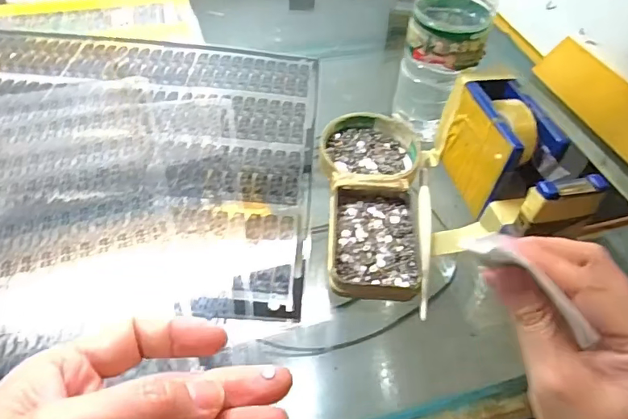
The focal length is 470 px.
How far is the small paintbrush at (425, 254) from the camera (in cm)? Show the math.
Edge pixels: (425, 167), (424, 320)
Real size parallel to the image plane ~ 11.2 cm
Apparent size = sqrt((425 - 424)**2 + (320 - 167)**2) = 153 px
Depth = focal length * real size / apparent size = 470 * 11.2 / 153 = 34.4 cm
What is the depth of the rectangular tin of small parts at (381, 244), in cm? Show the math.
Edge pixels: (375, 188), (375, 299)
Real size parallel to the image plane ~ 7.9 cm
Apparent size = 299 - 188 = 111 px
Depth = focal length * real size / apparent size = 470 * 7.9 / 111 = 33.5 cm
